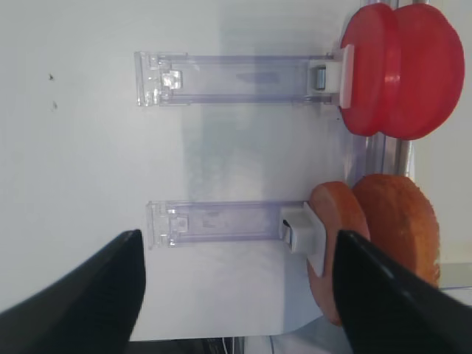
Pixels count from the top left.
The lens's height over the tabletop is 11 inches.
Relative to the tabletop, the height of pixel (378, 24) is 3 inches.
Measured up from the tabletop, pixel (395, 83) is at 3 inches.
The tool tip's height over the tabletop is 7 inches.
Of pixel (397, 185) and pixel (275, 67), pixel (275, 67) is lower.
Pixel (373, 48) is 3 inches above the tabletop.
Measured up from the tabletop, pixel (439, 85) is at 3 inches.
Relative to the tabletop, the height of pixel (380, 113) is 3 inches.
